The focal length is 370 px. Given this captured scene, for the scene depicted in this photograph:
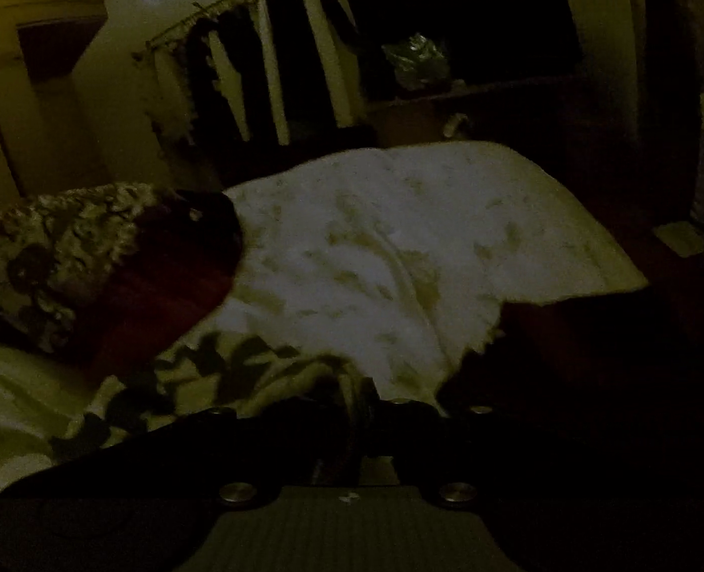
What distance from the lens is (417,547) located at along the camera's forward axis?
0.141ft

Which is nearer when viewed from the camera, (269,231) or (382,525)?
(382,525)

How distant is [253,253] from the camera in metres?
0.764

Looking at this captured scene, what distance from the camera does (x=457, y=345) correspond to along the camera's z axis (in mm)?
353

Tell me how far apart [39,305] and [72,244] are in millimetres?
137

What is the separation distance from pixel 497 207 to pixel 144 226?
1.908 ft

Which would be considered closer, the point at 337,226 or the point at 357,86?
the point at 337,226

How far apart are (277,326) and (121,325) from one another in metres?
0.294

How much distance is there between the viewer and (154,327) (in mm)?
556

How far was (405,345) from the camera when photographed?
1.212ft

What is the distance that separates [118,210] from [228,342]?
0.383 metres

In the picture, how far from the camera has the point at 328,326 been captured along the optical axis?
43.5cm

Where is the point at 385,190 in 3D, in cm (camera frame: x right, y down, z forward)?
(6.8, -19.1, 73.7)

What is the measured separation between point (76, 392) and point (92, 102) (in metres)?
2.789

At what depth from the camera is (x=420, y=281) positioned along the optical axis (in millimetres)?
453

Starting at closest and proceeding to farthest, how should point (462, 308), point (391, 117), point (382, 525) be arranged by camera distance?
point (382, 525)
point (462, 308)
point (391, 117)

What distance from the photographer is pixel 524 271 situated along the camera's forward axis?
0.402 metres

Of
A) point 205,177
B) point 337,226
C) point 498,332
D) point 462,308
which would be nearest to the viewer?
point 498,332

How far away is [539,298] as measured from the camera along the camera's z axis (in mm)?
361

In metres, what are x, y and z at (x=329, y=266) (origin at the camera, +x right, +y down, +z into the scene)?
(-0.034, -0.029, 0.565)

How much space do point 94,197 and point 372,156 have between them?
0.671 metres

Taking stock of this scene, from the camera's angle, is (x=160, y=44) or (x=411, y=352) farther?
(x=160, y=44)

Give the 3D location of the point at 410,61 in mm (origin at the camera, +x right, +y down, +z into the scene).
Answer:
(277, -1070, 1550)
